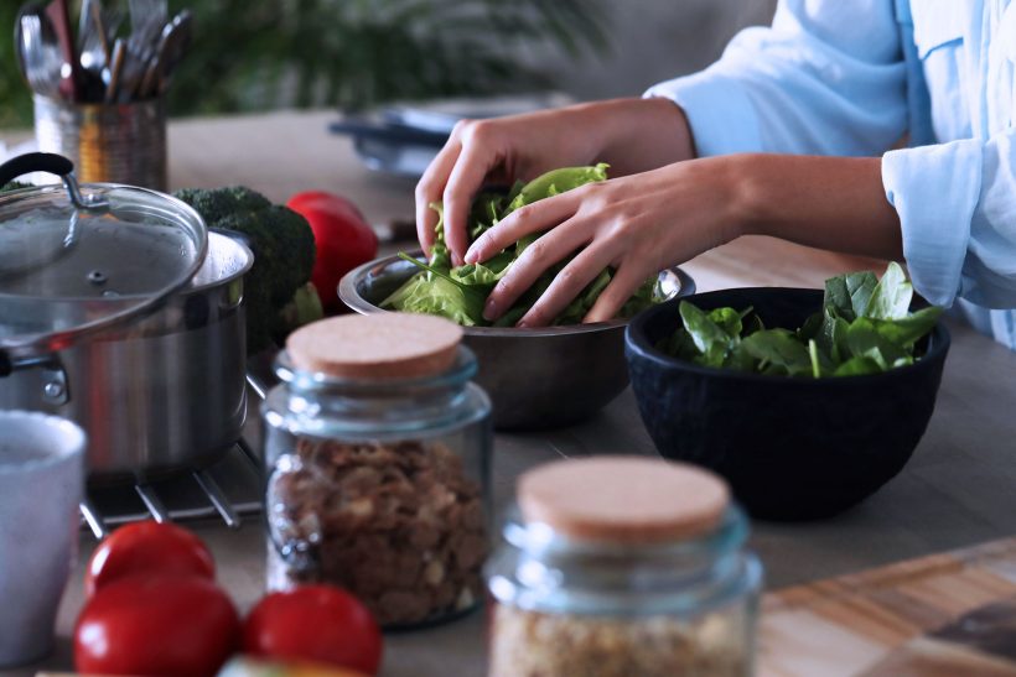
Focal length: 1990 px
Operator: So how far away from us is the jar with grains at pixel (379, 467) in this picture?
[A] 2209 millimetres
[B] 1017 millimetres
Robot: B
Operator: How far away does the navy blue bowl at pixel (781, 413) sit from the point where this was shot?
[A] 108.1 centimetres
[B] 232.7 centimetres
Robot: A
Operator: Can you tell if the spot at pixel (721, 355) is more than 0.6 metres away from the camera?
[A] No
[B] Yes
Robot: B
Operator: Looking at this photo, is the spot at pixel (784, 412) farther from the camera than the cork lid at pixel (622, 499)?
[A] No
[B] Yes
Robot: B
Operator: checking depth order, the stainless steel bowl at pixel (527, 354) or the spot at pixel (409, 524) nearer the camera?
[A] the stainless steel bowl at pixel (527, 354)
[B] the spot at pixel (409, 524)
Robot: B
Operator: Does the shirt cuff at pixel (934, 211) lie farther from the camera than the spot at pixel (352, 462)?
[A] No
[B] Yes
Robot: B
